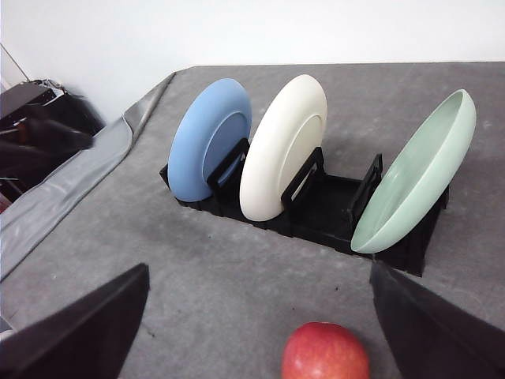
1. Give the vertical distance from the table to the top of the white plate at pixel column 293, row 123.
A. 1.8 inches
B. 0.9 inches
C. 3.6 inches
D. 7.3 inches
D. 7.3 inches
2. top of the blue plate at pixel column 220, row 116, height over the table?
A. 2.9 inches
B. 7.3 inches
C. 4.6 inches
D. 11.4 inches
B. 7.3 inches
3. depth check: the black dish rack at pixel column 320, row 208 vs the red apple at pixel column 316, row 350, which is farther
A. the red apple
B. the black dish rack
B. the black dish rack
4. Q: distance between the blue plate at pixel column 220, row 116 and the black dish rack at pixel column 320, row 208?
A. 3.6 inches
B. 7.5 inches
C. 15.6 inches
B. 7.5 inches
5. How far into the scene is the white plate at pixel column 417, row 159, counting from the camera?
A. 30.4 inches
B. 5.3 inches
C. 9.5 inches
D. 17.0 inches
D. 17.0 inches
